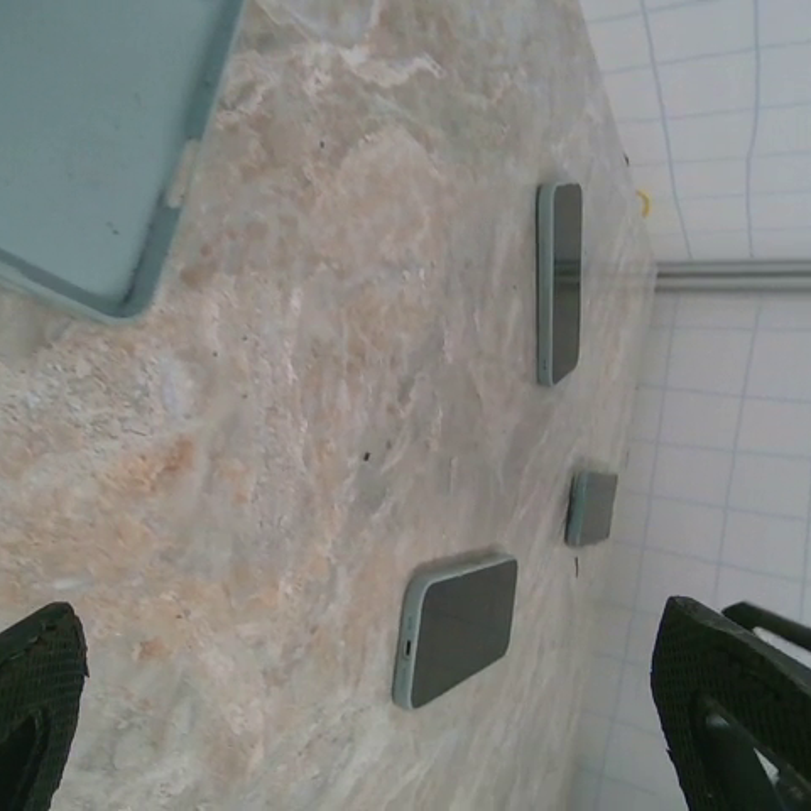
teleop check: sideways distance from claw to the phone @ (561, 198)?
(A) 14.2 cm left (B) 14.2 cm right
(B)
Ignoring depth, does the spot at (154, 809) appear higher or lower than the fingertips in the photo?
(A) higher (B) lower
(B)
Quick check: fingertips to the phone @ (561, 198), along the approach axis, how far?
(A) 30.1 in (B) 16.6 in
(B)
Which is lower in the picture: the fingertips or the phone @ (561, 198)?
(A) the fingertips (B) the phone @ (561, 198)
(A)
